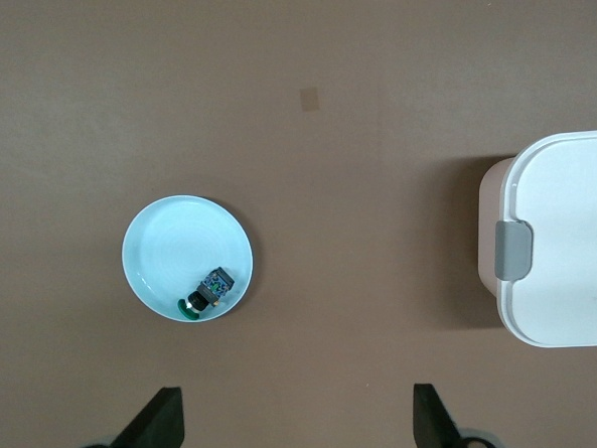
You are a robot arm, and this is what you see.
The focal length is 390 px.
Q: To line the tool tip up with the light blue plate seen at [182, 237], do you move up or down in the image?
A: Camera frame says up.
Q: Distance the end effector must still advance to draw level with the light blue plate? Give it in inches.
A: Still 15.8 in.
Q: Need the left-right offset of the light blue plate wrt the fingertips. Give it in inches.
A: Roughly 7.7 in left.
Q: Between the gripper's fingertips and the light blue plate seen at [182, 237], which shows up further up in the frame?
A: The light blue plate seen at [182, 237] is further up in the frame.
